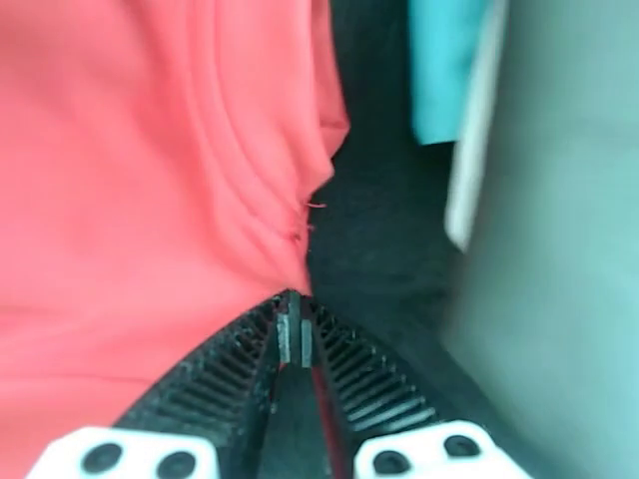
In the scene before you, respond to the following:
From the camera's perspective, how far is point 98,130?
0.424 ft

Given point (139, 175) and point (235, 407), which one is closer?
point (235, 407)

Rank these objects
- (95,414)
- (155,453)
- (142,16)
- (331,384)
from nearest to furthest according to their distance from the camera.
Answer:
(155,453)
(331,384)
(142,16)
(95,414)

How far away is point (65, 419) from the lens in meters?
0.154

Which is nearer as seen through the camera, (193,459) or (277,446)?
(193,459)

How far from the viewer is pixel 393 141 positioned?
0.454ft

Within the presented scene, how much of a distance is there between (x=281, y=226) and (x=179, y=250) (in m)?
0.032

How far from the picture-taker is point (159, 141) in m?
0.132

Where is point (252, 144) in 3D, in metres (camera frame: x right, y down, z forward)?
(-0.018, -0.025, 0.131)

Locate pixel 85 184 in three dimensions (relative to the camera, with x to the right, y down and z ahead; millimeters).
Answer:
(-66, -14, 132)

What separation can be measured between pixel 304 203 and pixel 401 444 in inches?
3.04

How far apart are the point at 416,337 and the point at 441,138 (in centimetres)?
6.8

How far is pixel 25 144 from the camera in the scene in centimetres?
12.7

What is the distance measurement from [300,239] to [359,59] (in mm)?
56

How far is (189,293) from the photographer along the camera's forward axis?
0.143 meters

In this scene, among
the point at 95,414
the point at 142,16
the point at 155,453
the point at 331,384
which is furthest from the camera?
the point at 95,414

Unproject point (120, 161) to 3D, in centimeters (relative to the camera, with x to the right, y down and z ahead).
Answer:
(-5.6, -2.1, 13.2)

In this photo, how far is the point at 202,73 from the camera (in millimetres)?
126

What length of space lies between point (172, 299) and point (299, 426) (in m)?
0.064

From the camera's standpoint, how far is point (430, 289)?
0.151 m

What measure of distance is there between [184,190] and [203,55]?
3.8 centimetres

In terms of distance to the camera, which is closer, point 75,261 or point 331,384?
point 331,384

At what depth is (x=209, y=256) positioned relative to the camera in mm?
140
